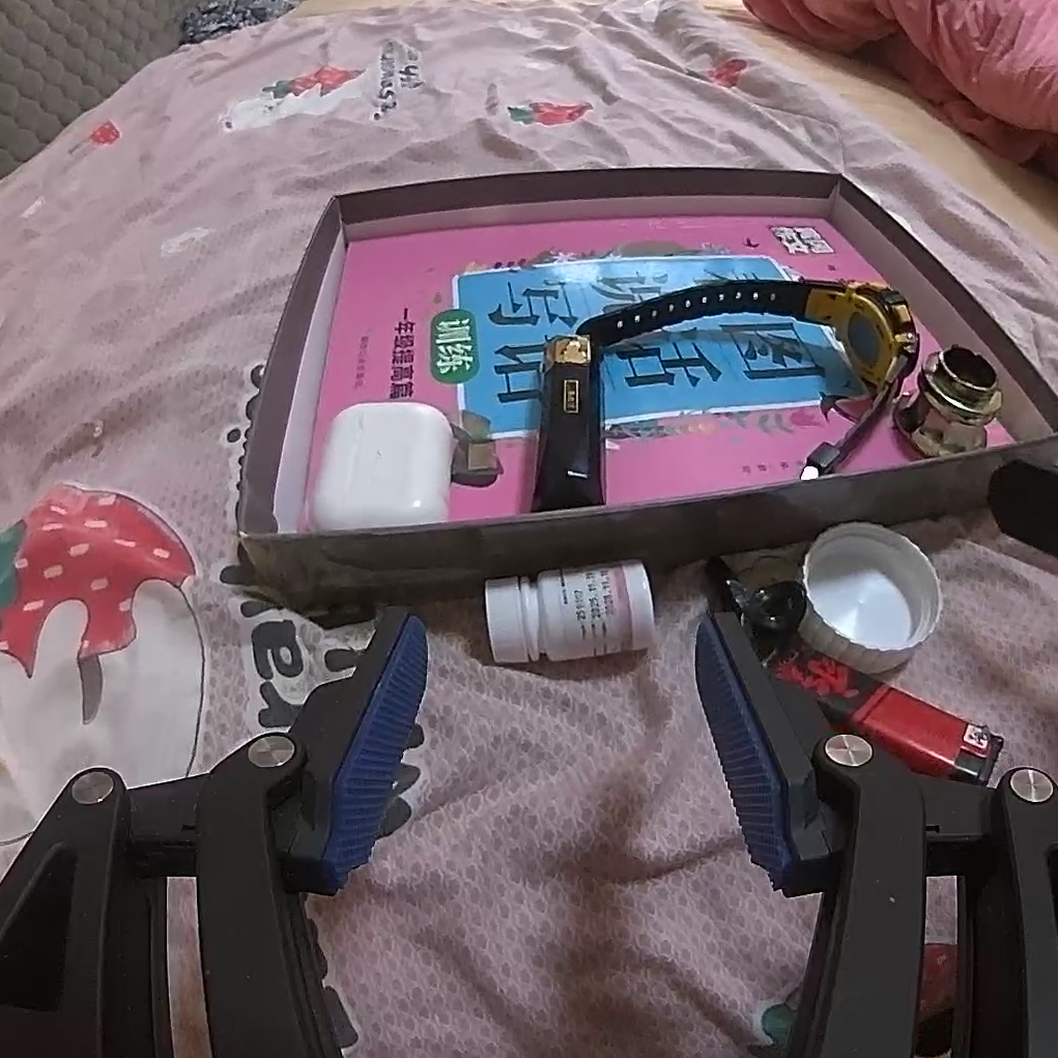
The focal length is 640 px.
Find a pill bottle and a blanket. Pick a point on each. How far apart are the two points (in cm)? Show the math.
Pill bottle: pixel (568, 612), depth ≈ 17.2 cm
Blanket: pixel (1029, 47), depth ≈ 45.7 cm
Gap in the image plane ≈ 72.0 cm
Depth gap = 45.7 - 17.2 = 28.5 cm
Straight-line distance = √(gap in the image plane² + depth gap²) = √(72.0² + 28.5²) = 77.4 cm
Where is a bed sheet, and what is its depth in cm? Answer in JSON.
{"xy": [551, 832], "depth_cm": 14.2}
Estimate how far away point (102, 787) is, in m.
0.060
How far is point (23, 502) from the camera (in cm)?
19.5
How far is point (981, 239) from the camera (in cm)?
35.6
